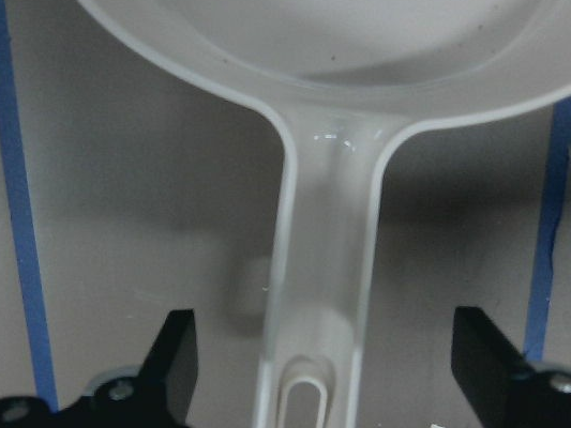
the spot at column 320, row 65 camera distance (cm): 19.4
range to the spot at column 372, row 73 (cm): 19.6
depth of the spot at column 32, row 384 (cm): 23.3
